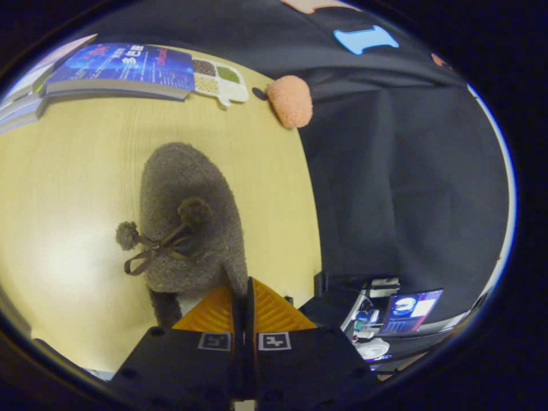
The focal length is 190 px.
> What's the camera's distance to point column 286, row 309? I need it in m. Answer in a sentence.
The scene depth at point column 286, row 309 is 0.093 m.
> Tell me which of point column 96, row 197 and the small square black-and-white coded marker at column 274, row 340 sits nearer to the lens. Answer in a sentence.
Between point column 96, row 197 and the small square black-and-white coded marker at column 274, row 340, the lens is nearest to the small square black-and-white coded marker at column 274, row 340.
